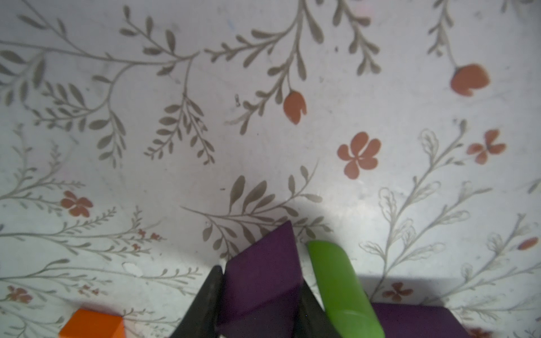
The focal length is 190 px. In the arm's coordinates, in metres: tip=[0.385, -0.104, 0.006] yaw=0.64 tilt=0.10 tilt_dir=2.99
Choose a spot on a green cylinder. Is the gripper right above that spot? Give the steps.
Green cylinder: at (350, 312)
Where the gripper would land: (258, 268)
Gap right in the picture ≈ 0.037 m
Gap up in the picture ≈ 0.009 m (measured parallel to the ground, though from here the point appears below the landing spot)
Picture right, in the arm's axes = (cos(yaw), sin(yaw)) = (cos(0.64), sin(0.64)) = (0.802, 0.597)
Picture up, in the arm's axes = (-sin(yaw), cos(yaw)) = (-0.597, 0.802)
Move = gap right × picture right + gap up × picture up = 0.037 × (0.802, 0.597) + 0.009 × (-0.597, 0.802) = (0.024, 0.029) m
New position = tip + move = (0.385, -0.104) + (0.024, 0.029) = (0.409, -0.075) m
Distance to move = √(0.024² + 0.029²) = 0.038 m
Lined up (within 0.02 m)? 0.038 ≥ 0.02, so no
